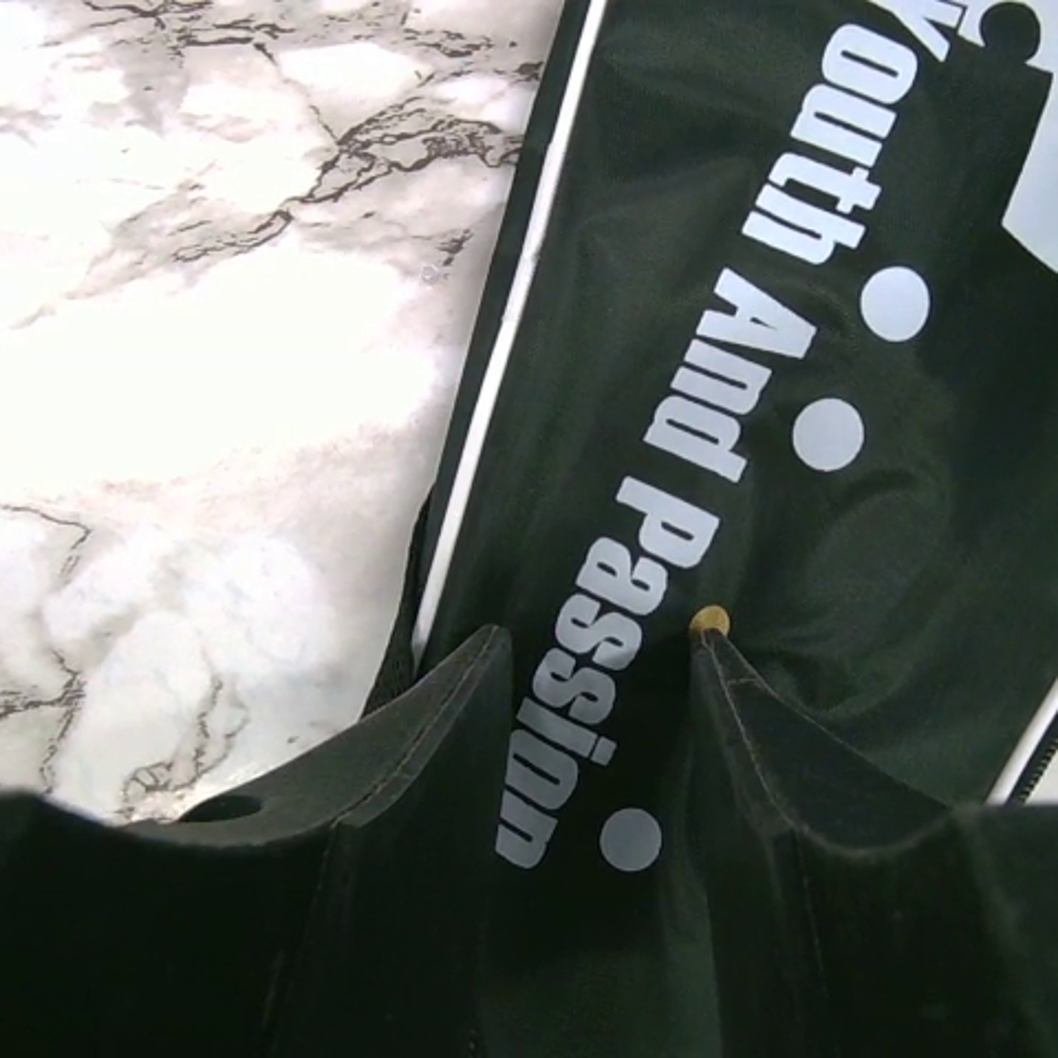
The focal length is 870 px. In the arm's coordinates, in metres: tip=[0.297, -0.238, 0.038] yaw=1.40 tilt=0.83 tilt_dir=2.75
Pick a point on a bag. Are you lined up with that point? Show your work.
Bag: pixel (882, 298)
Where the gripper would land, going straight down: (593, 642)
Gap right in the picture ≈ 0.052 m
Gap up in the picture ≈ 0.061 m
Picture right, in the arm's axes = (cos(yaw), sin(yaw)) = (cos(1.40), sin(1.40)) = (0.170, 0.985)
Picture up, in the arm's axes = (-sin(yaw), cos(yaw)) = (-0.985, 0.170)
Move = gap right · picture right + gap up · picture up = 0.052 · (0.170, 0.985) + 0.061 · (-0.985, 0.170) = (-0.051, 0.062) m
Goal = tip + move = (0.297, -0.238) + (-0.051, 0.062) = (0.246, -0.176) m
Distance to move = √((-0.051)² + 0.062²) = 0.080 m
Lined up (within 0.02 m)? 0.080 ≥ 0.02, so no
